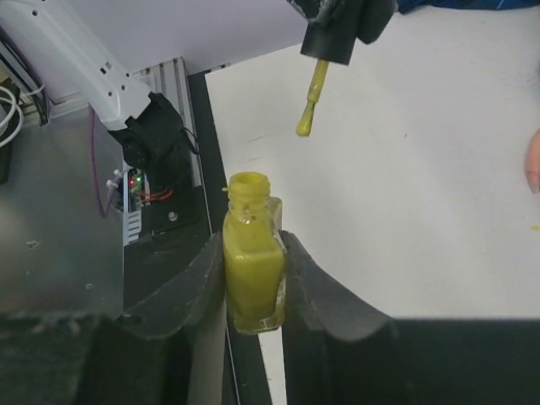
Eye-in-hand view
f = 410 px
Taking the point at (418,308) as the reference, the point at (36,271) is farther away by 13 centimeters.
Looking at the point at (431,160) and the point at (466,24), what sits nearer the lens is the point at (431,160).
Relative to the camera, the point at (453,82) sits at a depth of 63 centimeters.
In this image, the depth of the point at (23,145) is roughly 76 centimeters.
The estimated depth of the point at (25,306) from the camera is 56 centimeters.
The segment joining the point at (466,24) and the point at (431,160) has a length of 31 centimeters.
